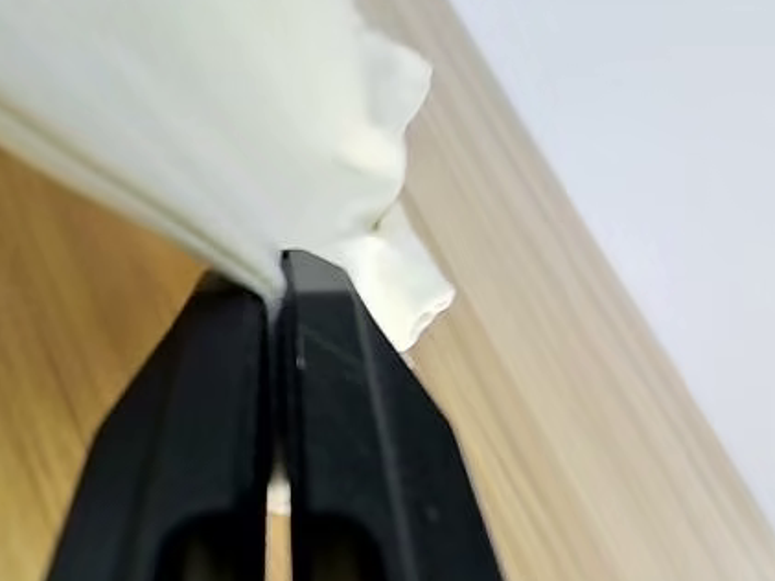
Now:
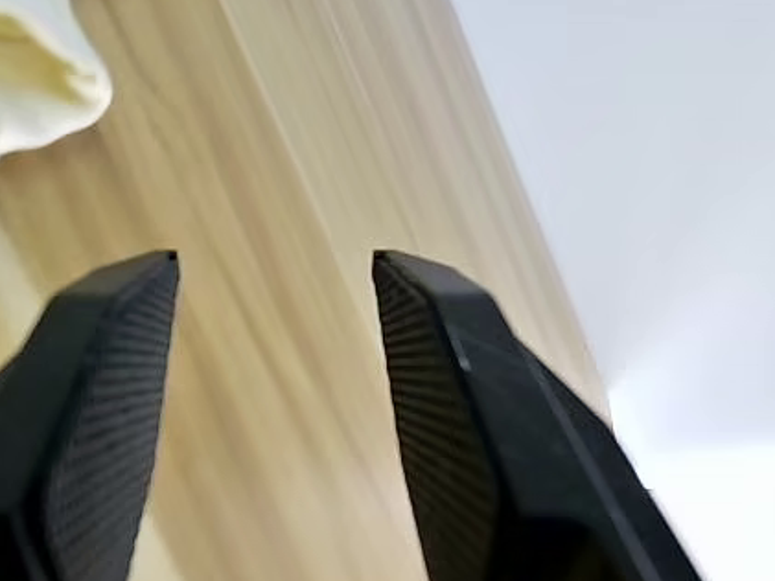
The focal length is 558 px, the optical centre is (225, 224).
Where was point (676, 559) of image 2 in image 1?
on the gripper
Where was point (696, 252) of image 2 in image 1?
out of view
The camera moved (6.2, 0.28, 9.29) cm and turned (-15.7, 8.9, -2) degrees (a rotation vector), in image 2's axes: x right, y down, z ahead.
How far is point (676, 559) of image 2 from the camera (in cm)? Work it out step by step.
Match in image 1: it moves with the camera, so can't triangulate
Depth by eye ≈ 5.0 cm
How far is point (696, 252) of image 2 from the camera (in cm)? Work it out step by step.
Match in image 1: out of view, so can't triangulate
Depth by eye ≈ 52.3 cm
